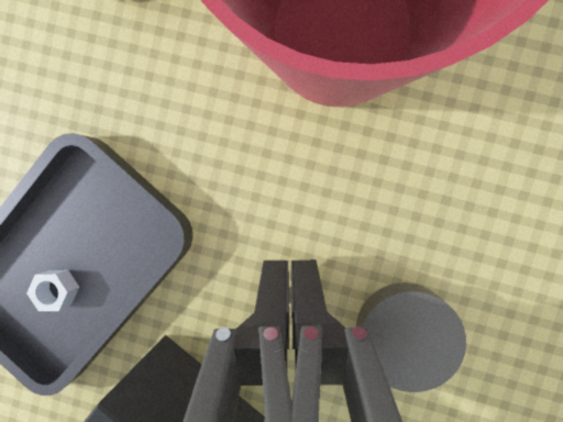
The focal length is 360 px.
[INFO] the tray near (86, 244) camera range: 16.1 centimetres
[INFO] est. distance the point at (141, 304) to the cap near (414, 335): 11.8 centimetres
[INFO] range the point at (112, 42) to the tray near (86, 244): 9.0 centimetres
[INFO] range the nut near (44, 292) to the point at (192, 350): 7.1 centimetres
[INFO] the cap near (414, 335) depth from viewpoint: 14.1 centimetres
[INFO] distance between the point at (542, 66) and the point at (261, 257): 13.8 centimetres
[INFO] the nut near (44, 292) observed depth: 16.1 centimetres
